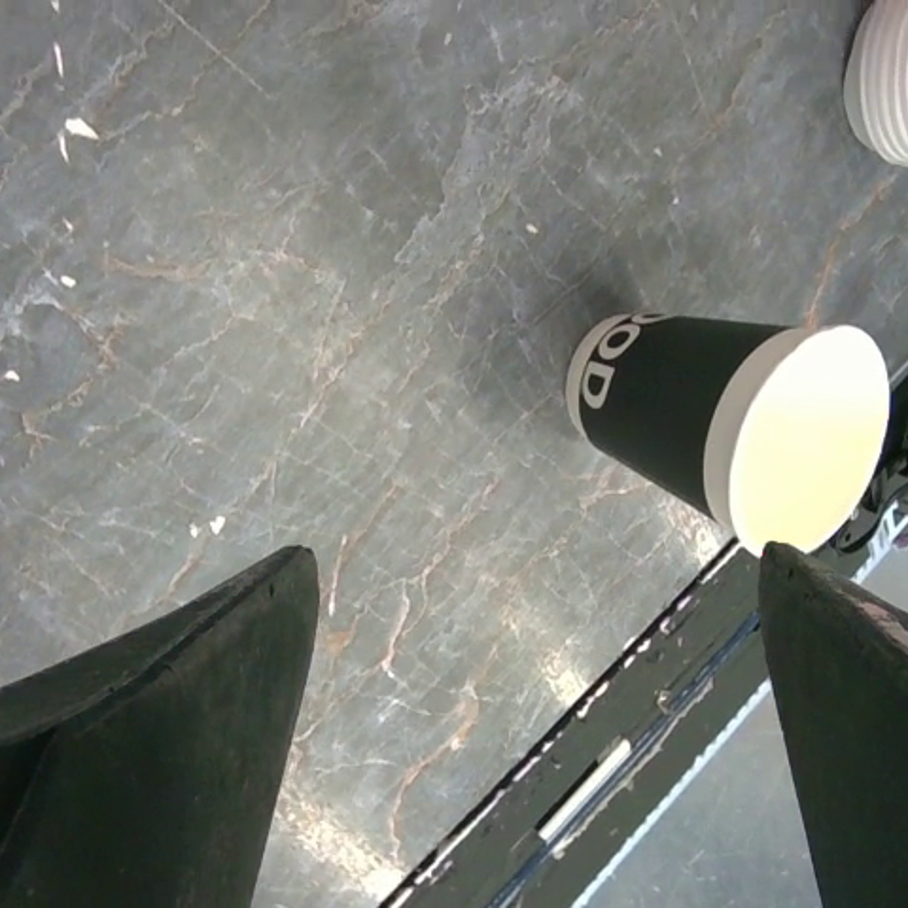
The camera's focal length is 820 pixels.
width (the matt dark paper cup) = 3.0 inches
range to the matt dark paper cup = 10.7 inches
